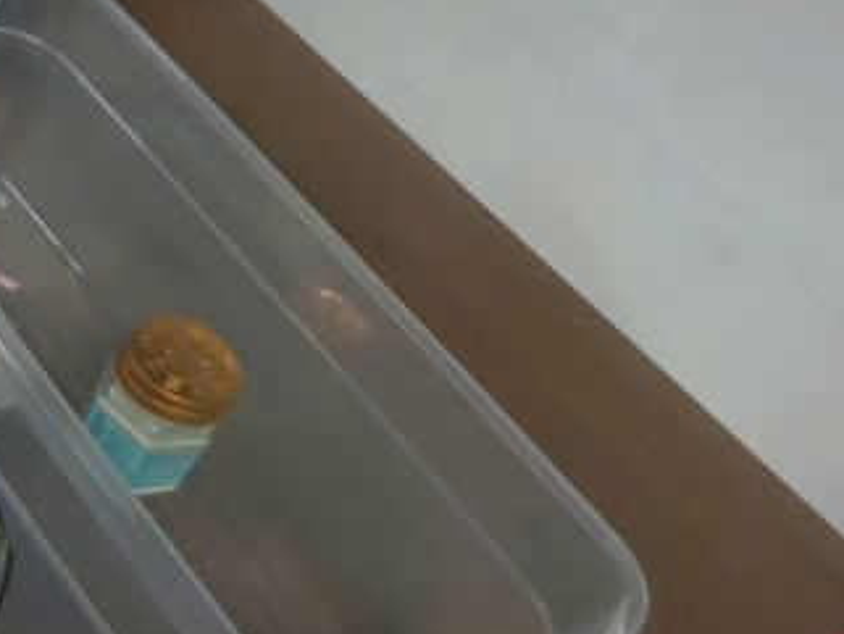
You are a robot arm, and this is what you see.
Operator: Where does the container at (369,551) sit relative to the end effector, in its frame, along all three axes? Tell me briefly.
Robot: 1.8 centimetres left, 16.3 centimetres down and 15.2 centimetres forward in the gripper frame.
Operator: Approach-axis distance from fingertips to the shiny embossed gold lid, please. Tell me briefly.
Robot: About 16.0 centimetres along the axis.
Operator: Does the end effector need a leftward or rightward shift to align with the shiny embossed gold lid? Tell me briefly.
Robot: Left.
